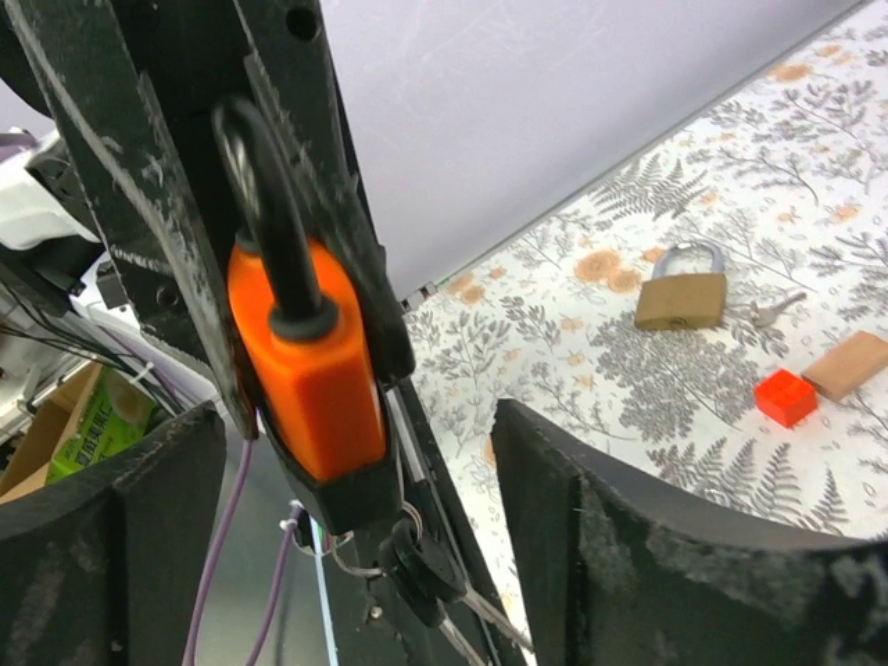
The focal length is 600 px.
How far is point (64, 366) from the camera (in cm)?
131.4
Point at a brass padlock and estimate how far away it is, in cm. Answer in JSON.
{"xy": [680, 304], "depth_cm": 50.0}
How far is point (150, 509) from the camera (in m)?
0.094
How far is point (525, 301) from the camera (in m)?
0.635
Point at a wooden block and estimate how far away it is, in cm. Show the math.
Pixel: (863, 354)
Edges: (818, 388), (882, 340)
Apparent size = √((882 - 818)² + (388 - 340)²) = 80 px
Real size ≈ 5.2 cm
Distance from the camera = focal length · real size / apparent size = 600 · 5.2 / 80 = 39.0 cm
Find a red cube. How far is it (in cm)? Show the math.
Pixel: (786, 394)
Edges: (768, 415), (802, 380)
Apparent size = √((802 - 768)² + (415 - 380)²) = 49 px
Real size ≈ 3.1 cm
Distance from the camera = focal length · real size / apparent size = 600 · 3.1 / 49 = 38.0 cm
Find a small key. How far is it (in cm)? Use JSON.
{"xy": [765, 315], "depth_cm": 46.8}
